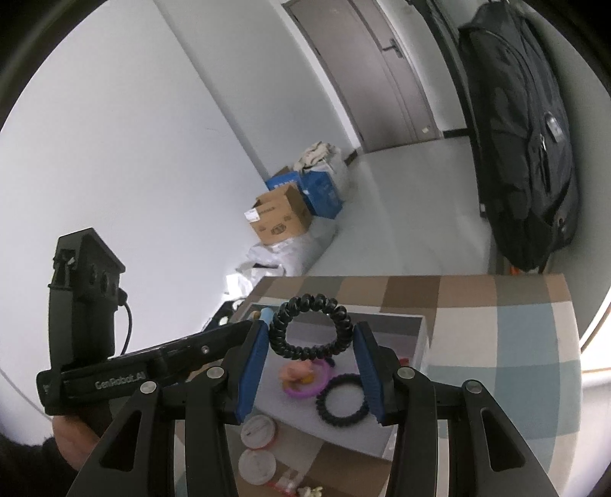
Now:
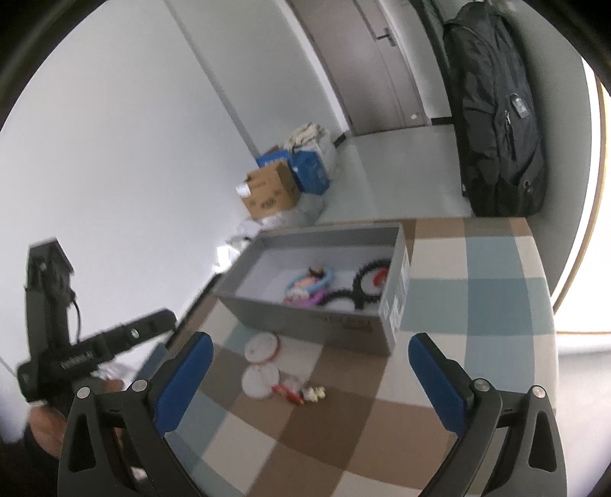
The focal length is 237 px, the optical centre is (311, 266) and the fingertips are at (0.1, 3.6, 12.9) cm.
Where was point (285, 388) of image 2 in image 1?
[280, 488]
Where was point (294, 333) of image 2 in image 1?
[292, 424]
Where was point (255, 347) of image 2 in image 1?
[251, 430]
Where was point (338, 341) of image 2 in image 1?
[340, 441]
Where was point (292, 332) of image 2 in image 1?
[290, 423]
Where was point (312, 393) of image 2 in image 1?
[309, 493]
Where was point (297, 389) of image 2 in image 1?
[293, 487]
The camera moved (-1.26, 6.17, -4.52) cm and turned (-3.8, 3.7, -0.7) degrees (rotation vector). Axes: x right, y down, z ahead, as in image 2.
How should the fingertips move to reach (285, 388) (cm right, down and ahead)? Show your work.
In image 1: (280, 488)
Lens distortion: too large to triangulate
Depth ≈ 17.1 cm
Right of the camera ≈ -2.1 cm
Down from the camera ≈ 9.8 cm
Offset = (right, down, depth) - fingertips = (-2.1, 9.8, 17.1) - (0.1, 3.6, 12.9) = (-2.2, 6.2, 4.2) cm
Is that point where the fingertips would close? no
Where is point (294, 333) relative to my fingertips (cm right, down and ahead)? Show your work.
In image 1: (292, 424)
Lens distortion: too large to triangulate
Depth ≈ 22.1 cm
Right of the camera ≈ -1.7 cm
Down from the camera ≈ 6.4 cm
Offset = (right, down, depth) - fingertips = (-1.7, 6.4, 22.1) - (0.1, 3.6, 12.9) = (-1.8, 2.8, 9.2) cm
Is that point where the fingertips would close? no
